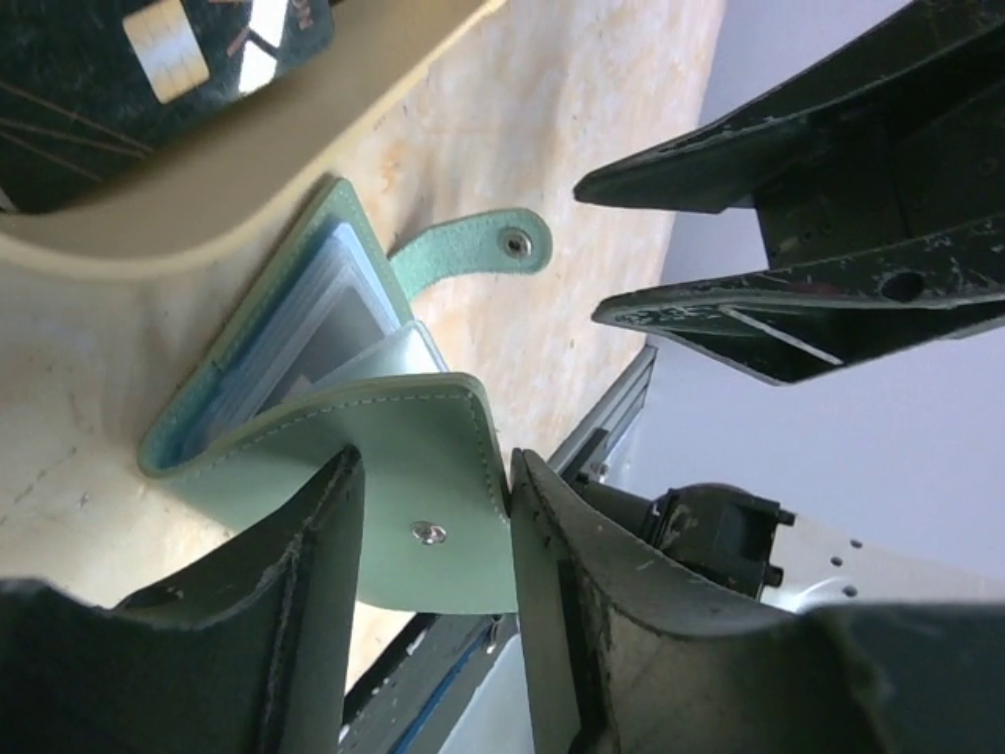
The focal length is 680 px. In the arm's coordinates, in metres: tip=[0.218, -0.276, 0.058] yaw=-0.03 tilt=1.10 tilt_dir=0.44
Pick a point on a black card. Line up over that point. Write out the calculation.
Black card: at (54, 85)
Going straight down, the gripper lands at: (433, 465)
Offset right in the image: about -0.055 m
Offset up in the image: about 0.078 m
Image right, in the arm's axes = (cos(yaw), sin(yaw)) = (cos(-0.03), sin(-0.03)) = (1.000, -0.030)
Image up, in the arm's axes = (-sin(yaw), cos(yaw)) = (0.030, 1.000)
Move = offset right * image right + offset up * image up = -0.055 * (1.000, -0.030) + 0.078 * (0.030, 1.000) = (-0.053, 0.080) m
New position = tip + move = (0.218, -0.276) + (-0.053, 0.080) = (0.165, -0.196) m
Distance to move = sqrt((-0.053)^2 + 0.080^2) = 0.096 m
Lined up already (within 0.02 m)? 0.096 >= 0.02, so no
